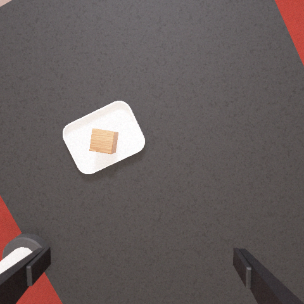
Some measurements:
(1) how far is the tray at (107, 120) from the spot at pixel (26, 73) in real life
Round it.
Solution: around 18 cm
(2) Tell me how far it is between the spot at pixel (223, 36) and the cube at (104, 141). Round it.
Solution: around 30 cm
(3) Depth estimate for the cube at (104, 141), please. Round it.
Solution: around 39 cm
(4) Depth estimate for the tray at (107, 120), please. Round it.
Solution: around 42 cm
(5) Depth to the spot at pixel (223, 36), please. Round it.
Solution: around 41 cm
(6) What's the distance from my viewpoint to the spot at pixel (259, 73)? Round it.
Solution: around 41 cm
